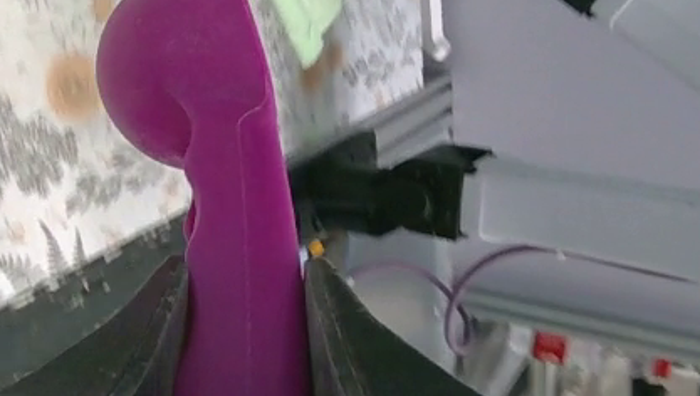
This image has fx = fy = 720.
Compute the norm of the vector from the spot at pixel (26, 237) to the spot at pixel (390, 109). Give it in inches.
Just about 18.1 inches.
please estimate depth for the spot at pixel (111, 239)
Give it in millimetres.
Approximately 454 millimetres.
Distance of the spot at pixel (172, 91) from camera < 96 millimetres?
No
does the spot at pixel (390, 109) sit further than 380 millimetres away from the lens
Yes
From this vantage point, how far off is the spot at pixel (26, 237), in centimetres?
Close to 39.7 centimetres.
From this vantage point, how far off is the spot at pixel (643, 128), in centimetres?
Roughly 83.4 centimetres from the viewpoint.
